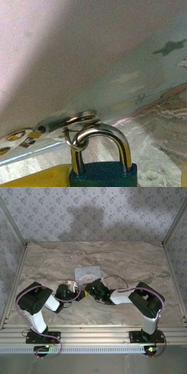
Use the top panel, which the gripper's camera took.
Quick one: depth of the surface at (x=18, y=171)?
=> Approx. 28.3 centimetres.
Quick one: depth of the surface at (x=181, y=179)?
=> Approx. 9.1 centimetres.
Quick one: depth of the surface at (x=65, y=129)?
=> Approx. 8.2 centimetres.
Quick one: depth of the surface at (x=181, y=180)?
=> Approx. 9.1 centimetres.
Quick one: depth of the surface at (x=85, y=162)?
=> Approx. 16.1 centimetres.
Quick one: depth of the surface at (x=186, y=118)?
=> Approx. 9.2 centimetres.
